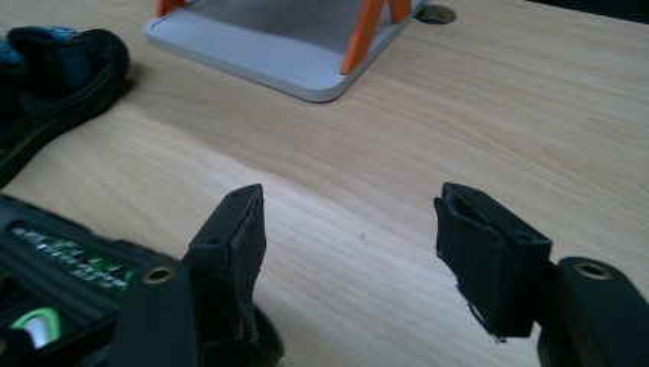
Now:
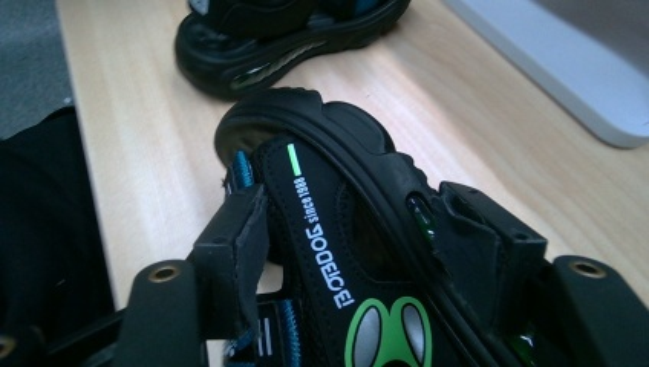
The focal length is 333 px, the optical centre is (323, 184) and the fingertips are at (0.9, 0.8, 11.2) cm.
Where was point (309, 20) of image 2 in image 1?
[26, 108]
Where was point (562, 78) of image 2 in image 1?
[270, 71]
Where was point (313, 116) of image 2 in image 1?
out of view
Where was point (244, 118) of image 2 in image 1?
out of view
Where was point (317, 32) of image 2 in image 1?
[39, 115]
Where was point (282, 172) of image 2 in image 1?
out of view
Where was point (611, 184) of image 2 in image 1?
[328, 128]
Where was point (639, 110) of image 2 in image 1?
[328, 72]
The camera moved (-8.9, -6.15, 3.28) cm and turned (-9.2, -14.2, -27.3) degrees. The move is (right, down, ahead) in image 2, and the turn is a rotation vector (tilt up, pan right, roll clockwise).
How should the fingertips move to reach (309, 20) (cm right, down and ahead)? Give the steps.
Match in image 1: (26, 108)
Lens distortion: small
Without the rotation = (26, 108) rotated by (9.2, 14.2, 27.3) degrees = (202, -35)
Parallax in x = 202 − 309 = -107 px
Pixels from centre = 202 − 323 = -121 px
Depth = (focal length × move right − pixels from centre × move ahead) / parallax = (333 × (-8.9) − (-121) × 3.28) / (-107) = (-2963.7 − (-396.88)) / (-107) = -2566.82 / (-107) = 24.0 cm
Right of the camera = (x − centre x) × depth / focal length = (309 − 323) × 24.0 / 333 = -1.0 cm
Down from the camera = (y − centre y) × depth / focal length = (20 − 184) × 24.0 / 333 = -11.8 cm
From the fingertips = (right, down, depth) − fingertips = (-1.0, -11.8, 24.0) − (0.9, 0.8, 11.2) = (-1.9, -12.6, 12.8) cm
Between the fingers? no
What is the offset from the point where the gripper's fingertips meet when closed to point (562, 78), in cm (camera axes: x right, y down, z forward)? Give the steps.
Match in image 1: (270, 71)
Lens distortion: small
Without the rotation = (270, 71) rotated by (9.2, 14.2, 27.3) degrees = (425, 14)
Parallax in x = 425 − 562 = -137 px
Pixels from centre = 425 − 323 = 102 px
Depth = (focal length × move right − pixels from centre × move ahead) / parallax = (333 × (-8.9) − 102 × 3.28) / (-137) = (-2963.7 − 334.56) / (-137) = -3298.26 / (-137) = 24.1 cm
Right of the camera ≈ 17.5 cm
Down from the camera ≈ -7.7 cm
From the fingertips = (right, down, depth) − fingertips = (17.5, -7.7, 24.1) − (0.9, 0.8, 11.2) = (16.6, -8.5, 12.9) cm
Between the fingers? no
